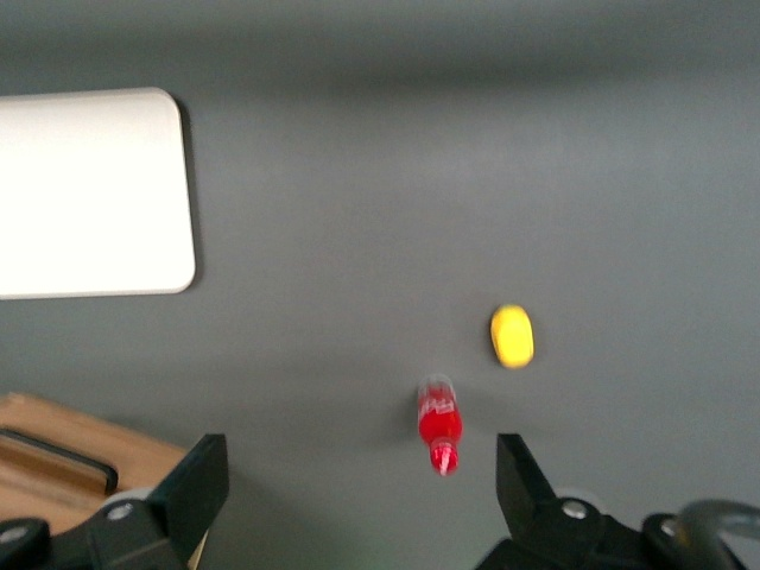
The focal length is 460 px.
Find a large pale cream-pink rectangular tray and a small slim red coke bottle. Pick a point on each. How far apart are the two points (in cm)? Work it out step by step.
Large pale cream-pink rectangular tray: at (89, 196), depth: about 62.5 cm
Small slim red coke bottle: at (438, 424), depth: about 51.4 cm
Difference in the image plane: about 54.4 cm
Depth difference = 62.5 - 51.4 = 11.1 cm
Total distance = sqrt(difference in the image plane^2 + depth difference^2) = sqrt(54.4^2 + 11.1^2) = 55.5 cm
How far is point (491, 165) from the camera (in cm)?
60.0
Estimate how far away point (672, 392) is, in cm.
63.3
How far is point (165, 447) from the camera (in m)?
0.667
